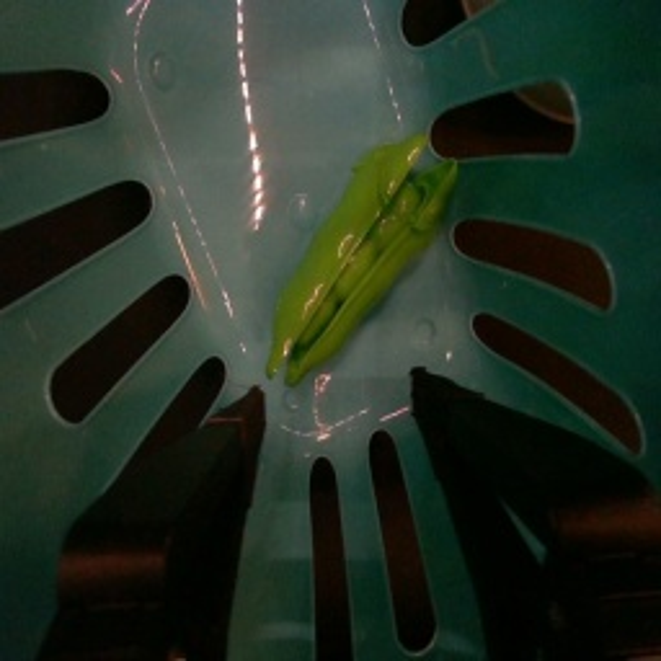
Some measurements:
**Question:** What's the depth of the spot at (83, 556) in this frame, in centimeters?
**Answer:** Estimated at 6.9 cm.

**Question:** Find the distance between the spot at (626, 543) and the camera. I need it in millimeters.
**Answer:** It's roughly 72 mm from the lens.

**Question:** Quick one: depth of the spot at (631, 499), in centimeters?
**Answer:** 7.3 cm.

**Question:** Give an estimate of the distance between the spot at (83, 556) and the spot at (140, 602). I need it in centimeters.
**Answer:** Straight line: 1.2 cm.

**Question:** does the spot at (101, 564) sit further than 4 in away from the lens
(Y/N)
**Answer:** N

